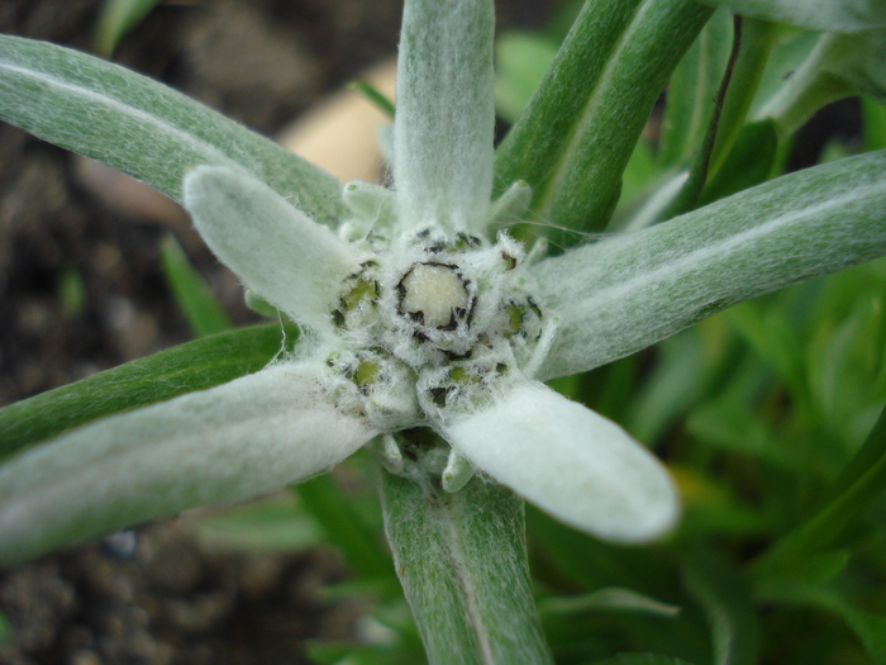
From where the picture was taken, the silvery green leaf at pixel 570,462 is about 2 in away.
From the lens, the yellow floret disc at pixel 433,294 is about 3 in away.
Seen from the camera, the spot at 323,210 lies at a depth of 3 in.
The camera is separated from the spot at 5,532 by 2 in.
